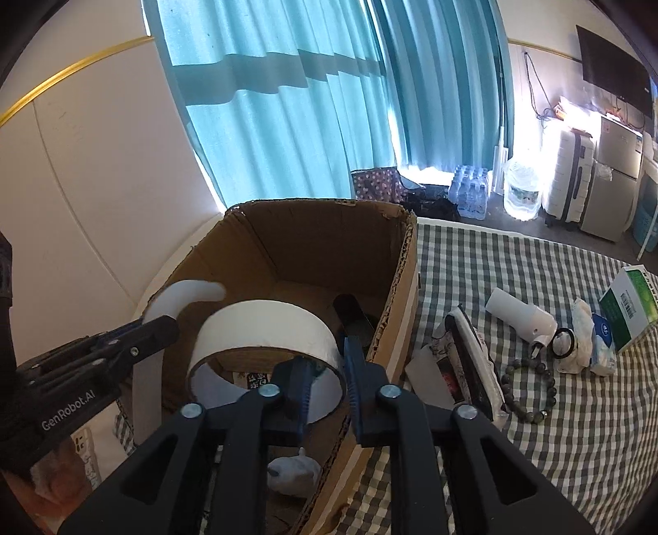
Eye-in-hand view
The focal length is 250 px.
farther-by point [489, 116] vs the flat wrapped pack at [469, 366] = 1035 mm
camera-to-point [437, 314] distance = 284 mm
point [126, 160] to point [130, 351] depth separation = 267 mm
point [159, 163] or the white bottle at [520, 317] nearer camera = the white bottle at [520, 317]
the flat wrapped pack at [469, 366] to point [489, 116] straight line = 1833 mm
